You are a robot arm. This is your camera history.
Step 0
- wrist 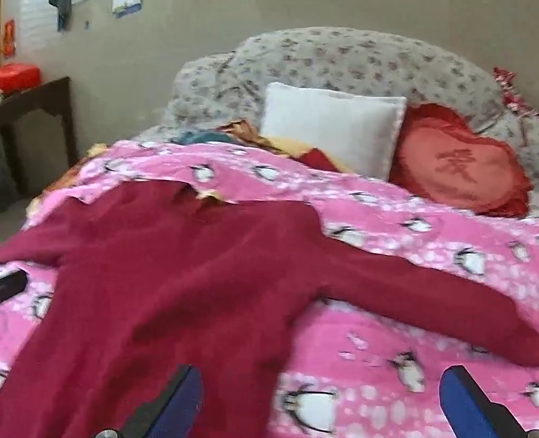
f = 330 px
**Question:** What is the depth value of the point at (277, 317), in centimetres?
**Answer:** Maybe 32.7 centimetres.

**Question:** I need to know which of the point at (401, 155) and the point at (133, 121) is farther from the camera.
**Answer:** That would be the point at (133, 121).

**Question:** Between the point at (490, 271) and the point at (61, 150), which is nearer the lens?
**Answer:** Closer: the point at (490, 271)

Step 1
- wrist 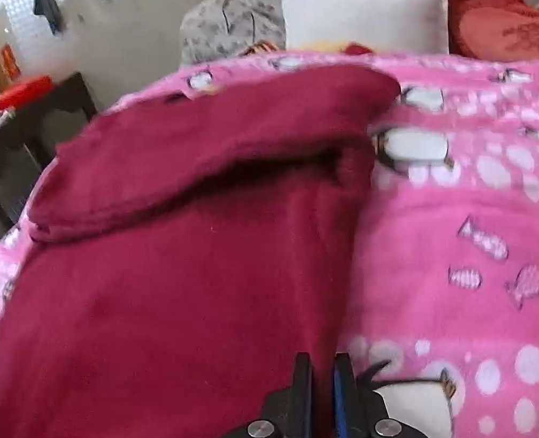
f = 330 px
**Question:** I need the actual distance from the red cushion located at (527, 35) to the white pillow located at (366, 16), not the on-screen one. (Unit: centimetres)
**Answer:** Straight line: 35.7 centimetres.

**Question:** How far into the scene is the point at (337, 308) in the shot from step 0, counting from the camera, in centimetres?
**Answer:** I'd estimate 33.2 centimetres.

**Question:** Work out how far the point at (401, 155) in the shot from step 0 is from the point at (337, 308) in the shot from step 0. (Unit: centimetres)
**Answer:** Approximately 68.3 centimetres.

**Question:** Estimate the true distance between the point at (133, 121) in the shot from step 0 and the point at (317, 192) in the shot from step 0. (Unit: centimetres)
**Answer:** I'd say 136.2 centimetres.

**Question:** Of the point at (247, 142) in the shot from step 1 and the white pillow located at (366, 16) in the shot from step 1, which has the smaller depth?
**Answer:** Should be the point at (247, 142) in the shot from step 1.

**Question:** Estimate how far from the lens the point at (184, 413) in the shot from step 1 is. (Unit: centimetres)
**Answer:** That's 12.2 centimetres.

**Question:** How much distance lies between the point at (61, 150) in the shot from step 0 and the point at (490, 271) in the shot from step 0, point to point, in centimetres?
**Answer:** Estimated: 220.1 centimetres.

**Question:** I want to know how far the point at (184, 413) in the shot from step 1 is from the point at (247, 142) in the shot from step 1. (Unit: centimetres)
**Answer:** Close to 14.2 centimetres.

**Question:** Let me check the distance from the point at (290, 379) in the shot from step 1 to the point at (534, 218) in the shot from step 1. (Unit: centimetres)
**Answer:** Around 13.4 centimetres.

